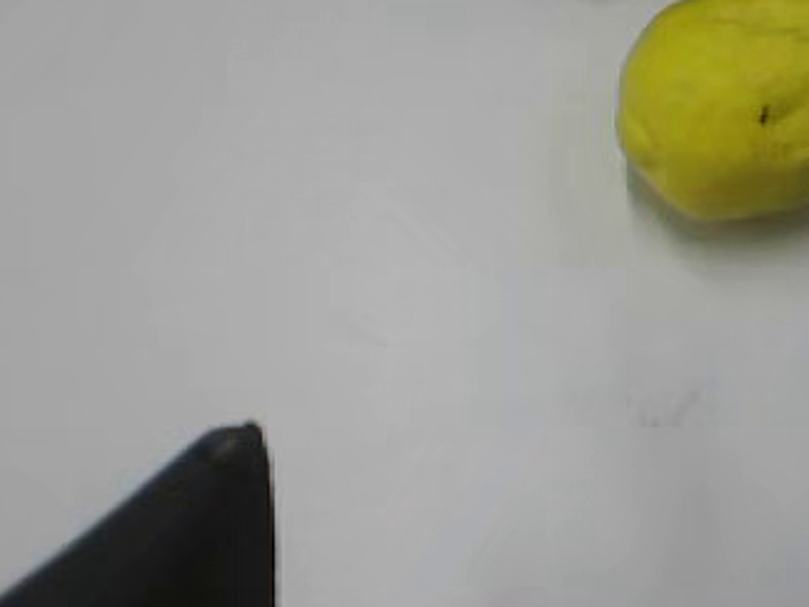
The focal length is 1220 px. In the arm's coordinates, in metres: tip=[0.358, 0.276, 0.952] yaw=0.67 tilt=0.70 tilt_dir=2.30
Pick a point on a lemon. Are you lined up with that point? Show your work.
Lemon: pixel (777, 83)
Where the gripper would land if lowered vertically: (595, 587)
Error right in the picture ~ 0.040 m
Error up in the picture ~ 0.101 m
Picture right, in the arm's axes = (cos(yaw), sin(yaw)) = (cos(0.67), sin(0.67)) = (0.784, 0.621)
Picture up, in the arm's axes = (-sin(yaw), cos(yaw)) = (-0.621, 0.784)
Move = error right * picture right + error up * picture up = 0.040 * (0.784, 0.621) + 0.101 * (-0.621, 0.784) = (-0.031, 0.104) m
Goal = tip + move = (0.358, 0.276) + (-0.031, 0.104) = (0.327, 0.380) m
Length of the move = sqrt((-0.031)**2 + 0.104**2) = 0.109 m
Lined up (within 0.02 m)? 0.109 >= 0.02, so no
